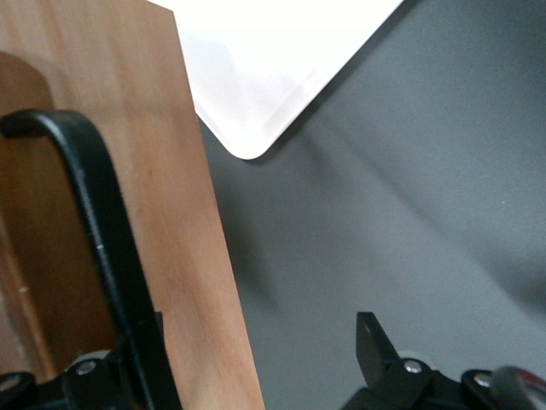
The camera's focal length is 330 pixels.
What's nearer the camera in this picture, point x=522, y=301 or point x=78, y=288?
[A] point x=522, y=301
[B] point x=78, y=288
B
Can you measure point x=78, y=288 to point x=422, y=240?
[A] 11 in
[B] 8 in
A
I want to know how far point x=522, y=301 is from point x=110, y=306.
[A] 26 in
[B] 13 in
B
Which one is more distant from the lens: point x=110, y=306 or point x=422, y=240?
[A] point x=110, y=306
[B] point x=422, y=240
B
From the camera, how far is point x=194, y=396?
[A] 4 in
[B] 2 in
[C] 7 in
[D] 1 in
C
